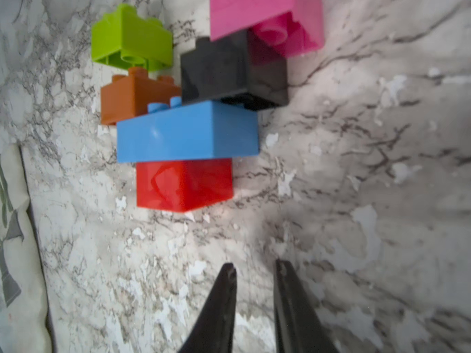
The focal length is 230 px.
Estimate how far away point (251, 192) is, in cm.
10.8
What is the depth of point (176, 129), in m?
0.089
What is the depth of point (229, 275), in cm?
8.6
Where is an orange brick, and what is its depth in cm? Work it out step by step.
Pixel: (132, 90)
Opposite edges: (101, 107), (170, 77)
Apparent size = sqrt((170 - 101)^2 + (107 - 77)^2) = 75 px
Actual size ≈ 3.8 cm
Distance = focal length * actual size / apparent size = 230 * 3.8 / 75 = 11.7 cm
